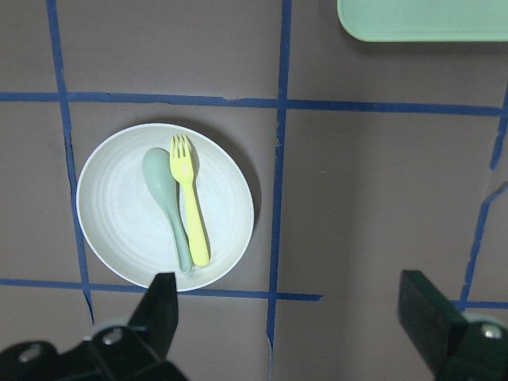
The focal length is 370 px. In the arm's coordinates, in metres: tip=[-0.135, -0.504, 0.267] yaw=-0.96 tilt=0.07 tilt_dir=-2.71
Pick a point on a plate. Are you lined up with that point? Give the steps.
Plate: pixel (125, 229)
Spot straight below the gripper: (278, 157)
Offset right in the picture ≈ -0.183 m
Offset up in the picture ≈ -0.084 m
Picture right, in the arm's axes = (cos(yaw), sin(yaw)) = (cos(-0.96), sin(-0.96)) = (0.574, -0.819)
Picture up, in the arm's axes = (-sin(yaw), cos(yaw)) = (0.819, 0.574)
Move = offset right · picture right + offset up · picture up = -0.183 · (0.574, -0.819) + (-0.084) · (0.819, 0.574) = (-0.174, 0.102) m
Target = tip + move = (-0.135, -0.504) + (-0.174, 0.102) = (-0.309, -0.402) m
Length of the move = √((-0.174)² + 0.102²) = 0.202 m
Lined up (within 0.02 m)? 0.202 ≥ 0.02, so no
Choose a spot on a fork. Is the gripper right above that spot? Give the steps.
Fork: pixel (180, 162)
Spot straight below the gripper: (278, 157)
Offset right in the picture ≈ -0.107 m
Offset up in the picture ≈ 0.000 m
Picture right, in the arm's axes = (cos(yaw), sin(yaw)) = (cos(-0.96), sin(-0.96)) = (0.574, -0.819)
Picture up, in the arm's axes = (-sin(yaw), cos(yaw)) = (0.819, 0.574)
Move = offset right · picture right + offset up · picture up = -0.107 · (0.574, -0.819) + 0.000 · (0.819, 0.574) = (-0.061, 0.088) m
Target = tip + move = (-0.135, -0.504) + (-0.061, 0.088) = (-0.196, -0.416) m
Length of the move = √((-0.061)² + 0.088²) = 0.107 m
Lined up (within 0.02 m)? 0.107 ≥ 0.02, so no
